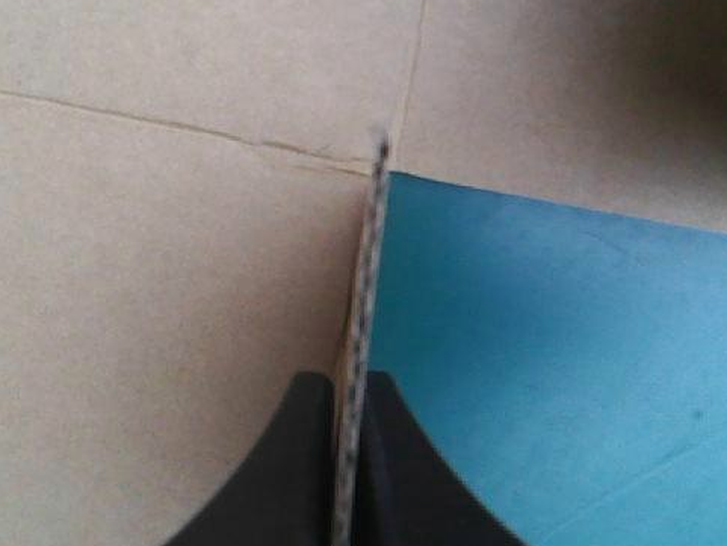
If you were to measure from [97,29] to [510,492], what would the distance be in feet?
0.44

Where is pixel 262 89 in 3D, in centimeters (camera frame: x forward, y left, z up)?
(15.6, 2.1, 3.9)

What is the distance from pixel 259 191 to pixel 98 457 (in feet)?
0.24

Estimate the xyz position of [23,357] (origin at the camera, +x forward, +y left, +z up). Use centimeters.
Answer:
(17.1, 7.8, -1.9)

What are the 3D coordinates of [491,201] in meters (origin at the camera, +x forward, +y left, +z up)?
(0.157, -0.027, 0.015)

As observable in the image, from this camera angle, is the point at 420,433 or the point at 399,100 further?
the point at 399,100

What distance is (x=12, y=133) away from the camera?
0.16 m

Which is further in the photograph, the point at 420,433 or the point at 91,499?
the point at 91,499

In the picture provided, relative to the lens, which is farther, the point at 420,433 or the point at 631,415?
the point at 631,415

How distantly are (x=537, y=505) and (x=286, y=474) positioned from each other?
0.320 ft

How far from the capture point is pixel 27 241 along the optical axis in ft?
0.54

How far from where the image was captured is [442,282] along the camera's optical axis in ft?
0.53

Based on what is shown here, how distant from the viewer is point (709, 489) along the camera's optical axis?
0.543ft

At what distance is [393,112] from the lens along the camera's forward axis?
155 millimetres

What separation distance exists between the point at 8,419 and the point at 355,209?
0.311 ft

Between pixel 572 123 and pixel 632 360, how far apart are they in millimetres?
51

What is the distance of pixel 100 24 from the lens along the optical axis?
15.6 centimetres

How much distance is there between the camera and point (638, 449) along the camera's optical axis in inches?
6.49

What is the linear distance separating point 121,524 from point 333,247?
0.270 feet

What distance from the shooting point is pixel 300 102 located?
156mm

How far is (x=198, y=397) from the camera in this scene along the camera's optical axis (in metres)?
0.17
